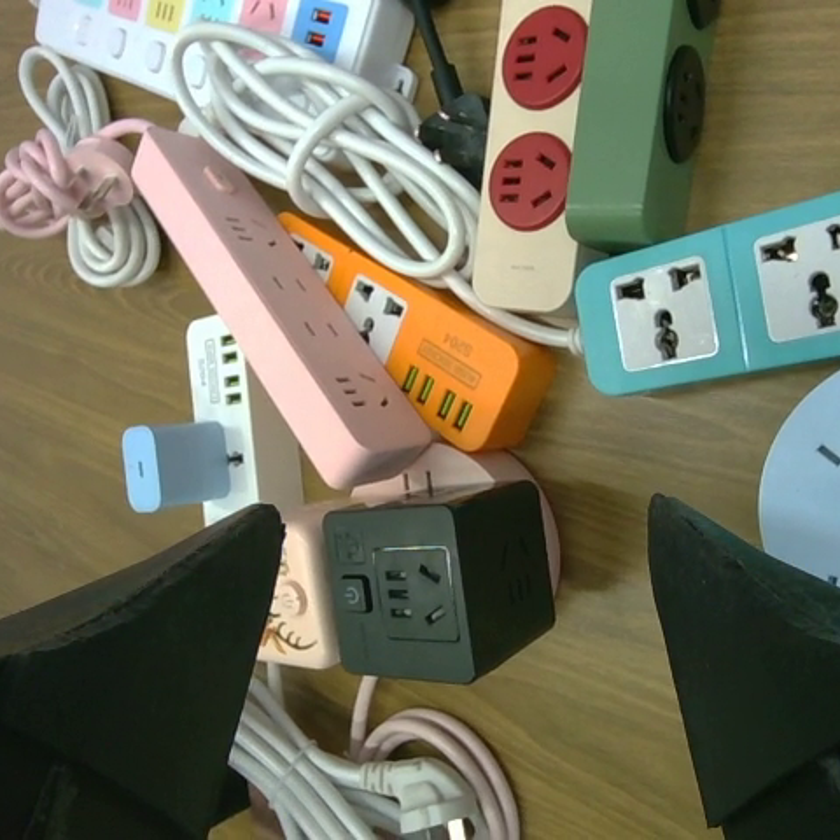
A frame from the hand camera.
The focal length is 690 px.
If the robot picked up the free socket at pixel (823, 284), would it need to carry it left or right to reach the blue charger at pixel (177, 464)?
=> left
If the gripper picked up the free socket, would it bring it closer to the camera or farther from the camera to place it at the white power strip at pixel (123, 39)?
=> farther
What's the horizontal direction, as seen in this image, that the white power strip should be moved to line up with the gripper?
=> right
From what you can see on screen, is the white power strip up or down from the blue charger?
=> up
